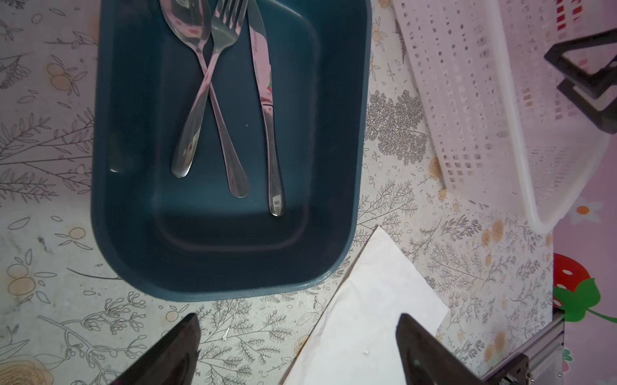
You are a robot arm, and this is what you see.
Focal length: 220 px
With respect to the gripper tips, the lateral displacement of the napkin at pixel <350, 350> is 6.3 cm to the right.
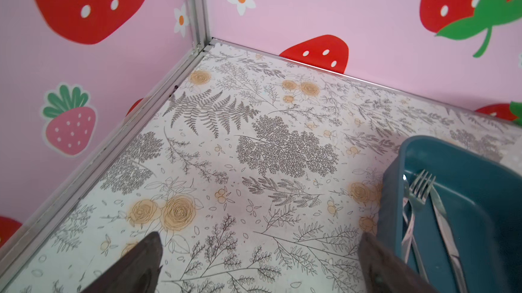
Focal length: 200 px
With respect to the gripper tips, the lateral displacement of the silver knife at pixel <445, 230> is 23.8 cm to the right.
